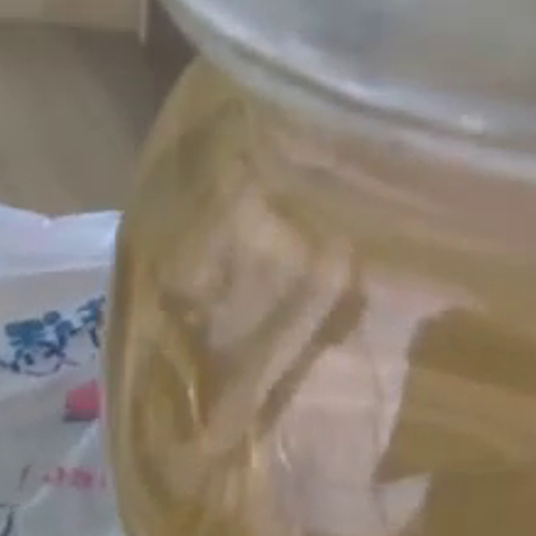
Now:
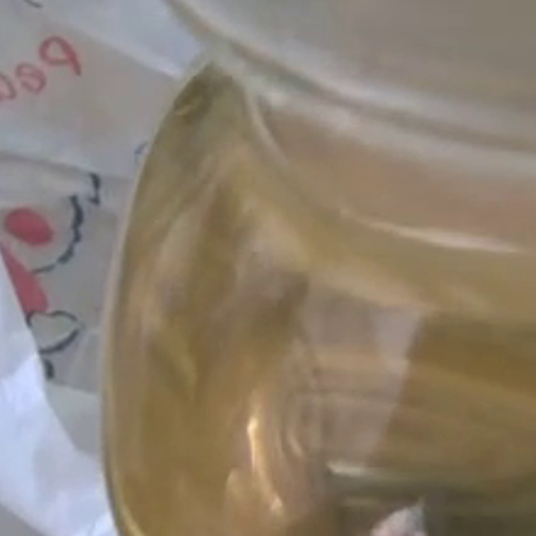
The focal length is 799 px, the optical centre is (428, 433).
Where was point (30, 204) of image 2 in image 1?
out of view
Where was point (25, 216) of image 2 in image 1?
out of view
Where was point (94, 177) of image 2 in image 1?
out of view
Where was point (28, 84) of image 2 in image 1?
out of view
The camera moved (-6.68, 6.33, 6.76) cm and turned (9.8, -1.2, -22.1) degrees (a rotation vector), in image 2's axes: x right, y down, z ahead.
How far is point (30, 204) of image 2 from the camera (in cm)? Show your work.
Same point in image 1: out of view, so can't triangulate
Depth: about 30.7 cm
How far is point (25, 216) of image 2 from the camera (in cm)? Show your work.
Same point in image 1: out of view, so can't triangulate
Depth: about 30.7 cm
